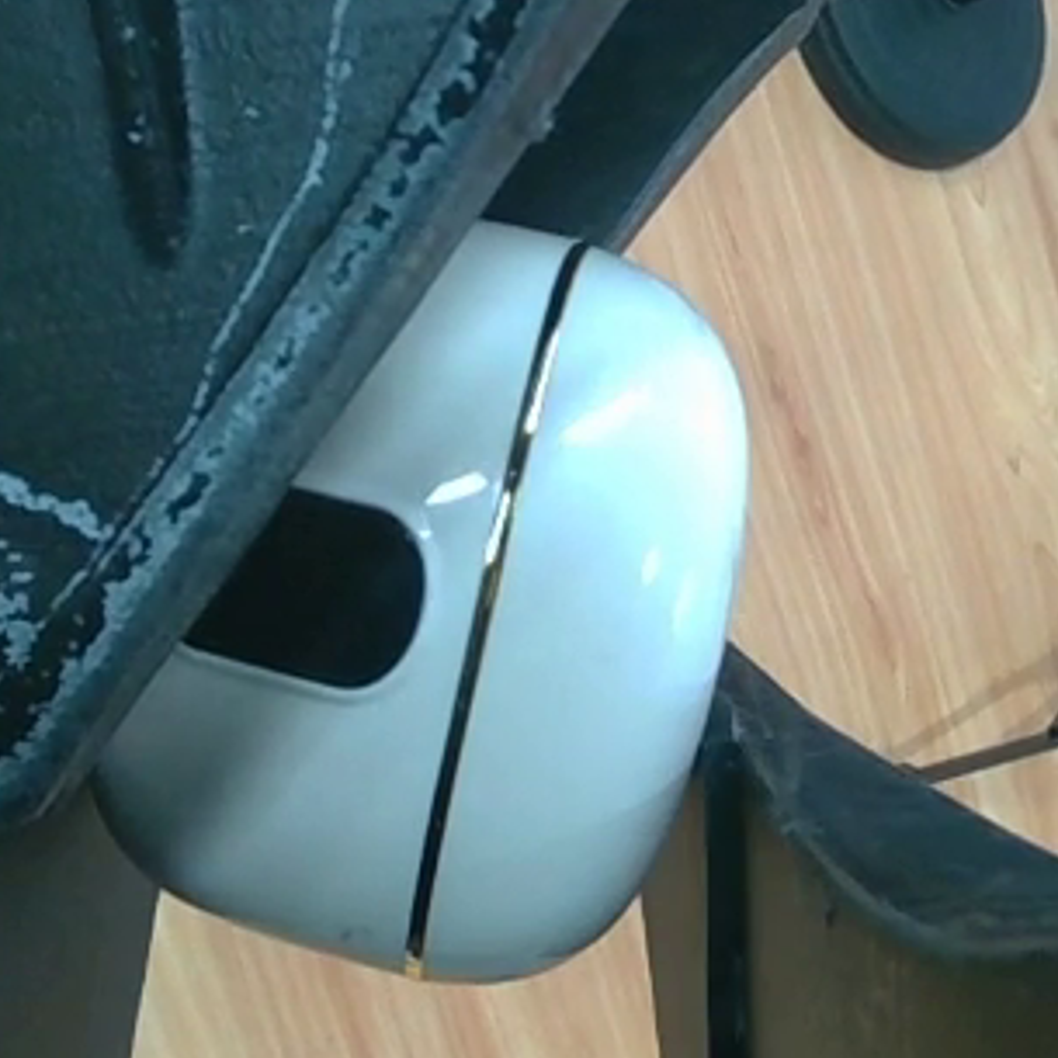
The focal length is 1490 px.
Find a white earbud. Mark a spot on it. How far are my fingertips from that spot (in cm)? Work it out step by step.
Where the fingertips would meet: pixel (400, 620), depth ≈ 14.9 cm
White earbud: pixel (397, 757), depth ≈ 9.6 cm
Forward = object depth − fingertip depth = 9.6 − 14.9 = -5.3 cm
Right of the fingertips ≈ 0.2 cm
Down from the fingertips ≈ 0.3 cm
Distance = √(forward² + right² + down²) = √((-5.3)² + 0.2² + 0.3²) = 5.3 cm
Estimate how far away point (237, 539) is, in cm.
7.7
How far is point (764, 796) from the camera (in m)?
0.09
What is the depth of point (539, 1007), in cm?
36.8
